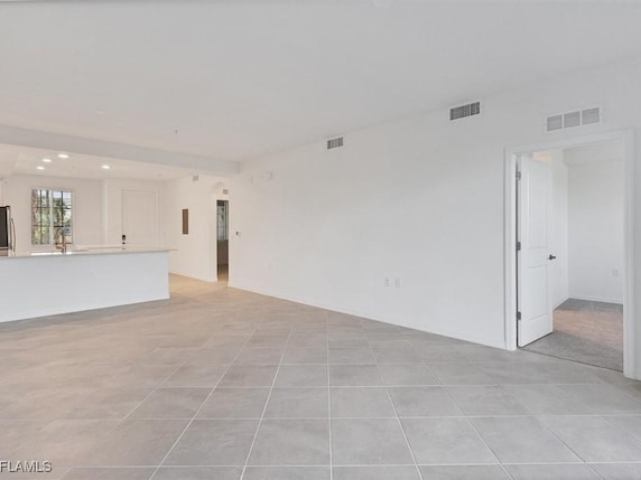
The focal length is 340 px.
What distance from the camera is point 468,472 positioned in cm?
177

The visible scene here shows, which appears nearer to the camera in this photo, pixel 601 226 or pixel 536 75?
pixel 536 75

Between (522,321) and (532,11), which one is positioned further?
(522,321)

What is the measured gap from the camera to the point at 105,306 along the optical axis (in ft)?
19.3

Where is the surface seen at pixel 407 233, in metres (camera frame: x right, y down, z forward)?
(1.16, -0.09, 4.47)

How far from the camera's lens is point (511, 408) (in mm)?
2396

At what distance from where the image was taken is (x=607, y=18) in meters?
2.31

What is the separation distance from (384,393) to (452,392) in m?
0.54

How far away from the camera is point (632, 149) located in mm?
2829

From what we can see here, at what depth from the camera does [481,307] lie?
12.4 feet

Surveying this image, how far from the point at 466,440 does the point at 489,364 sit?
1.39 m

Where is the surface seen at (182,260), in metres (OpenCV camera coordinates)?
(-3.84, 0.56, 9.55)

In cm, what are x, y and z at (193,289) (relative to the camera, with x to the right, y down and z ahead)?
(-280, 109, 756)

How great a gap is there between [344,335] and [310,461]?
234 cm

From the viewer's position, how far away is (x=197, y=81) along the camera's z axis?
338cm

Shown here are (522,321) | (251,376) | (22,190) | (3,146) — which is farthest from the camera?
(22,190)

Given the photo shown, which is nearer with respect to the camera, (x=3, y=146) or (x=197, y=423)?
(x=197, y=423)

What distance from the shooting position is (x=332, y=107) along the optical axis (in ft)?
13.5

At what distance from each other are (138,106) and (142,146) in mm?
2146

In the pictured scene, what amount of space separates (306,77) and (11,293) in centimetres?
517

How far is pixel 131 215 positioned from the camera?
31.2 feet

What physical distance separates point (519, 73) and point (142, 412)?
4268 millimetres

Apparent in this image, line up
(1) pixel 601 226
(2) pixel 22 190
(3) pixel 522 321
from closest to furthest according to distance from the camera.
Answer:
(3) pixel 522 321, (1) pixel 601 226, (2) pixel 22 190
